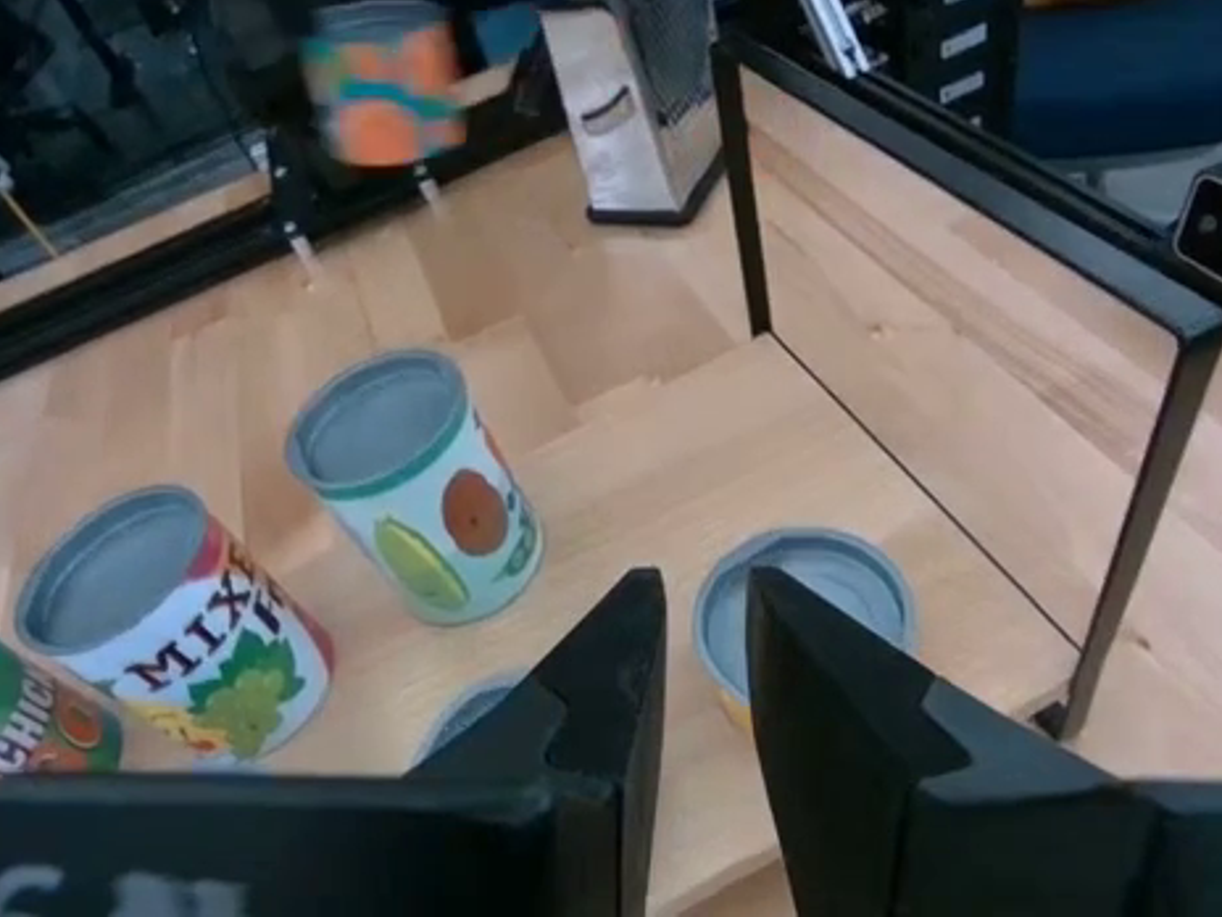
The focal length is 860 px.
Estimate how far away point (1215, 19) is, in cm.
109.1
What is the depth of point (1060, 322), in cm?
41.6
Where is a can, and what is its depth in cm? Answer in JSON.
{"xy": [154, 610], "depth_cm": 25.3}
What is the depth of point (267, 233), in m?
0.655
